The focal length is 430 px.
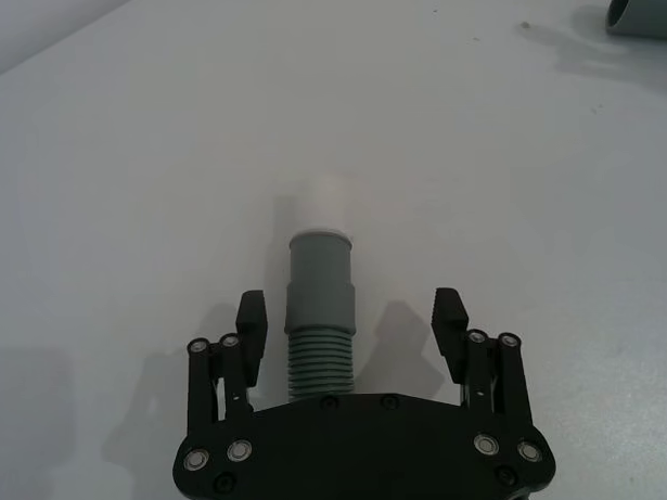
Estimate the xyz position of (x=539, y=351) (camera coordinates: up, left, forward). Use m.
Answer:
(-0.042, -0.084, 0.173)

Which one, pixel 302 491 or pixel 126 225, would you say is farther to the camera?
pixel 126 225

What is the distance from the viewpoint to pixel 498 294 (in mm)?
183

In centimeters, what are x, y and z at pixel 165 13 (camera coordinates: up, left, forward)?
(14.8, 10.5, 26.7)

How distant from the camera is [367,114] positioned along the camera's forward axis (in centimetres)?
22.8

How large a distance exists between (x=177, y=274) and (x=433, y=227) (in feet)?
0.393

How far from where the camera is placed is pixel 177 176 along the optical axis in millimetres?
217

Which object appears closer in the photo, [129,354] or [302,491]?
[302,491]

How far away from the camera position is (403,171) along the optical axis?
212mm

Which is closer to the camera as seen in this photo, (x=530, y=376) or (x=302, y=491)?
(x=302, y=491)

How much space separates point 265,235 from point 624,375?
0.162 m

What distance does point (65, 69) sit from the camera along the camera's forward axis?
9.89 inches

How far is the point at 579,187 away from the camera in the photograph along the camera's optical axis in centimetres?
20.4

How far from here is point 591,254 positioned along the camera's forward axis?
18.9 centimetres

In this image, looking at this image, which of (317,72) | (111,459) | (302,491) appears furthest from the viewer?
(317,72)

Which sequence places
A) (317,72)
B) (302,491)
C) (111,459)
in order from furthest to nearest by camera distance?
(317,72) → (111,459) → (302,491)

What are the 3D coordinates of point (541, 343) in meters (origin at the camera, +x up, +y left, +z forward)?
(-0.038, -0.086, 0.174)

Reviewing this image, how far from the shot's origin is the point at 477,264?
190mm

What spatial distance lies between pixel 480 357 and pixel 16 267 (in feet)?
0.683

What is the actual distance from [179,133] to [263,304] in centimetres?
12.2

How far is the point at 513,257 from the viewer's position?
0.190 meters

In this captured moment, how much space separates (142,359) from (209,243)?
58mm

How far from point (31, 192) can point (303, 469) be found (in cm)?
20.9
